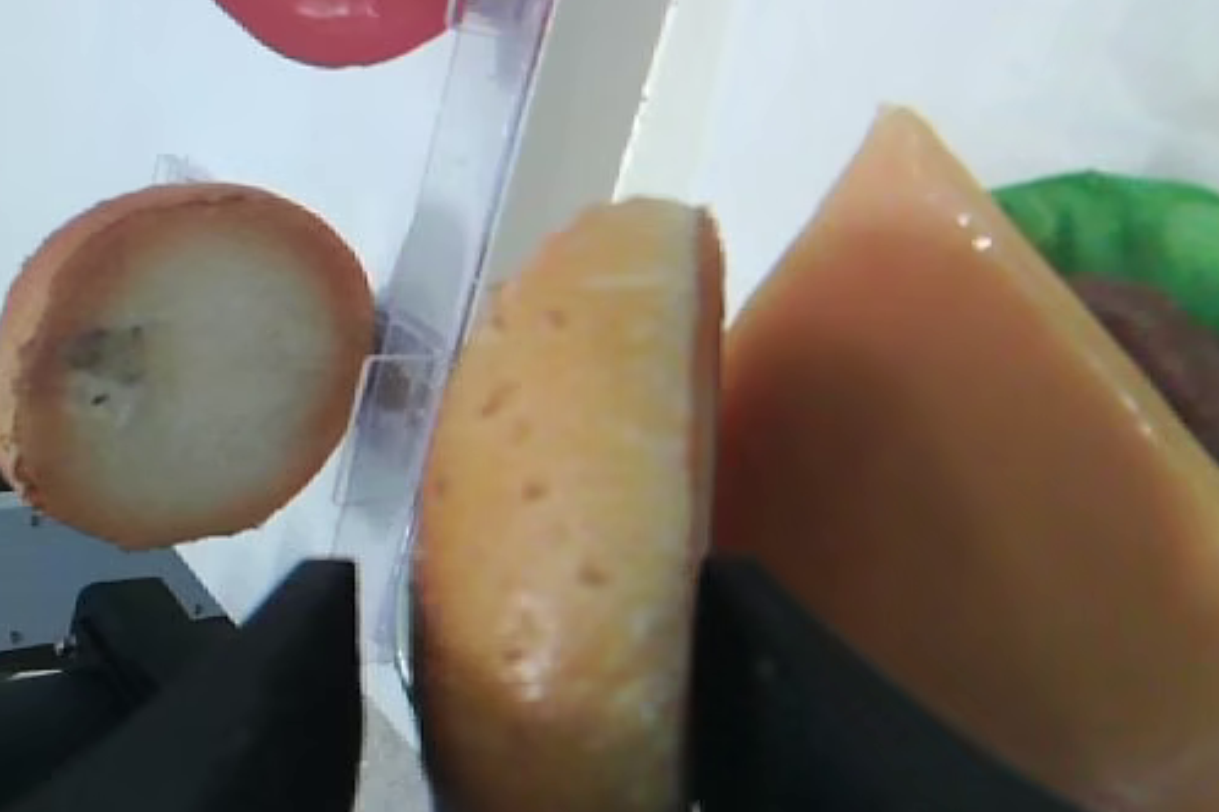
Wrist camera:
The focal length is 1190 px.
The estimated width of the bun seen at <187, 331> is 0.090 m.
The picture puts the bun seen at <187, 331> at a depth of 0.277 m.
